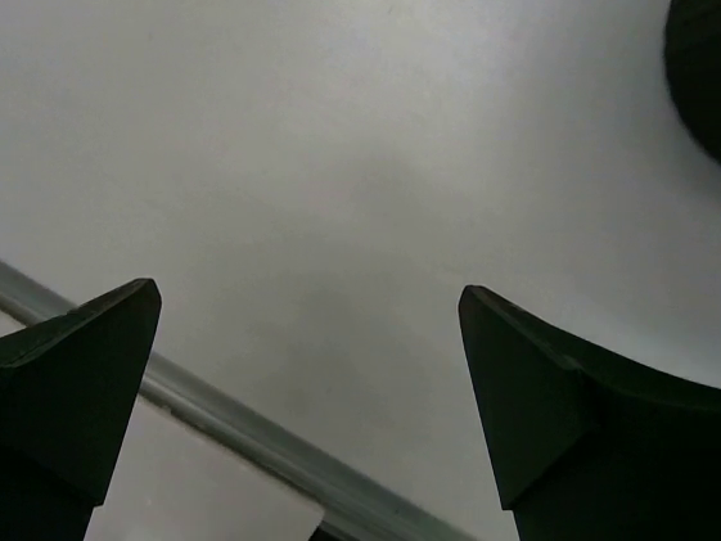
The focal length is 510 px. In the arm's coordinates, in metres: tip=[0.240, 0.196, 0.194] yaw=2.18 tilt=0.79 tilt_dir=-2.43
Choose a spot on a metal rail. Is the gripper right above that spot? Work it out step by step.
Metal rail: pixel (195, 390)
Going straight down, the gripper lands at: (348, 236)
Gap right in the picture: about -0.107 m
Gap up in the picture: about -0.110 m
Picture right, in the arm's axes = (cos(yaw), sin(yaw)) = (cos(2.18), sin(2.18)) = (-0.572, 0.820)
Picture up, in the arm's axes = (-sin(yaw), cos(yaw)) = (-0.820, -0.572)
Move = gap right * picture right + gap up * picture up = -0.107 * (-0.572, 0.820) + (-0.110) * (-0.820, -0.572) = (0.151, -0.025) m
Goal = tip + move = (0.240, 0.196) + (0.151, -0.025) = (0.391, 0.171) m
Distance to move = sqrt(0.151^2 + (-0.025)^2) = 0.153 m
Lined up (within 0.02 m)? 0.153 >= 0.02, so no
